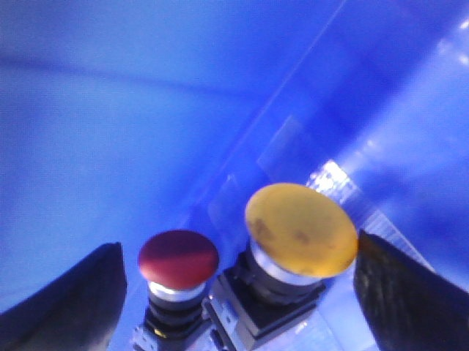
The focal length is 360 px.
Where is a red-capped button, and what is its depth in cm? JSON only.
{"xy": [178, 259], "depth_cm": 17.1}
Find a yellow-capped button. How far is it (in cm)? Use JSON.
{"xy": [305, 232], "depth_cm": 12.0}
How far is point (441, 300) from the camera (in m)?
0.076
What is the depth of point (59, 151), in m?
0.135
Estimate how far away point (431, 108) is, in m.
0.130
